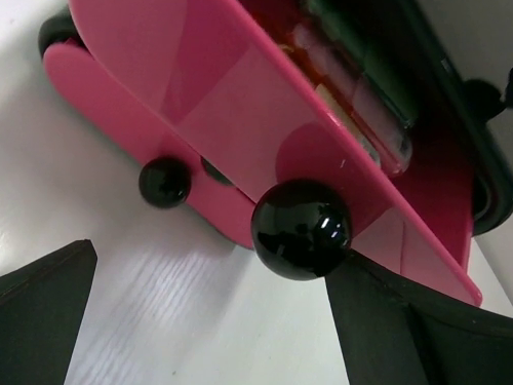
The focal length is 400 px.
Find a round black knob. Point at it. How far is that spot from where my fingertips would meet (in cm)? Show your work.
Where the fingertips would meet: pixel (205, 250), depth: about 14.9 cm
Round black knob: pixel (300, 220), depth: about 10.6 cm
Forward = object depth - fingertip depth = 10.6 - 14.9 = -4.3 cm
Right of the fingertips: about 2.7 cm
Down from the fingertips: about -1.3 cm
Total distance = sqrt(forward^2 + right^2 + down^2) = sqrt((-4.3)^2 + 2.7^2 + (-1.3)^2) = 5.2 cm
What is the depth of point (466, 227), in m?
0.169
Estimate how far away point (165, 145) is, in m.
0.222
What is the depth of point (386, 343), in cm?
9.4
